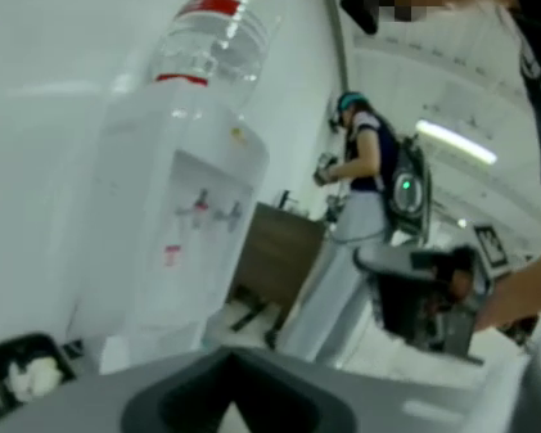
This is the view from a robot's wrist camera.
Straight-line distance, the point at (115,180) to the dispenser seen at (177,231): 14 cm.
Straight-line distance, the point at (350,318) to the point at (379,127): 96 cm.
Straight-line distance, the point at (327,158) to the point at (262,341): 105 cm.
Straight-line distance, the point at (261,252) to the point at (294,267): 22 cm.
